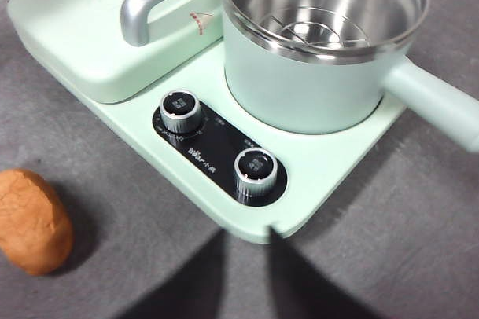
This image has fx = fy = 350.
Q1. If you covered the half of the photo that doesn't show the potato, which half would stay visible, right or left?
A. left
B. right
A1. A

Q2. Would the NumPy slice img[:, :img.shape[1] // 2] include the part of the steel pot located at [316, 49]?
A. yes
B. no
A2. B

